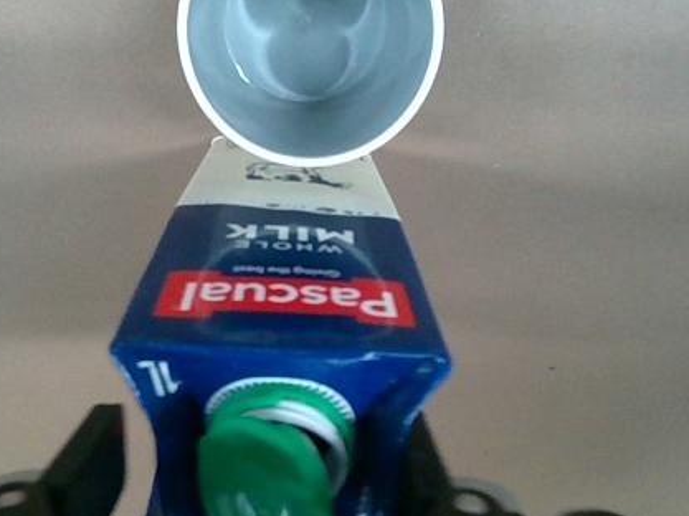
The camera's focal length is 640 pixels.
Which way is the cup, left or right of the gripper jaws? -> right
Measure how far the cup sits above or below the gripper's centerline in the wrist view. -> up: 5.6 inches
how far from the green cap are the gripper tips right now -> about 1.8 inches
